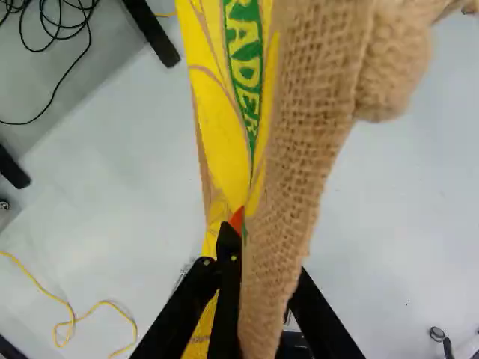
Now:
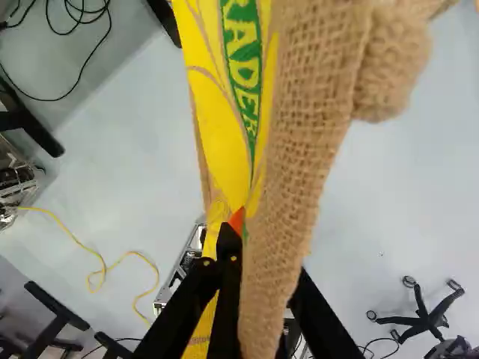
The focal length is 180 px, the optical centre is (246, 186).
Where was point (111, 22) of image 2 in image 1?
[91, 37]
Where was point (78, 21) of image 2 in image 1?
[54, 37]
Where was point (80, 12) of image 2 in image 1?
[57, 27]
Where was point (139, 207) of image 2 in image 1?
[115, 248]
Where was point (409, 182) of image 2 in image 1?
[437, 220]
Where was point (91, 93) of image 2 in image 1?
[64, 116]
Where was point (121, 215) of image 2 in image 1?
[94, 257]
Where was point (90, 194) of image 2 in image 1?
[58, 232]
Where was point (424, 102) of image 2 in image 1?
[450, 129]
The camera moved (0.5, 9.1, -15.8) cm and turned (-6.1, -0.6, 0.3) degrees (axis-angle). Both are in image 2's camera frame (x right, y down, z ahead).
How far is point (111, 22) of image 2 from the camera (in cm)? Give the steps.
Match in image 1: (91, 37)
Lens distortion: too large to triangulate
Depth ~ 76.3 cm
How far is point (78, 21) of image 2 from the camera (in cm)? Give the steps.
Match in image 1: (54, 37)
Lens distortion: too large to triangulate
Depth ~ 75.9 cm
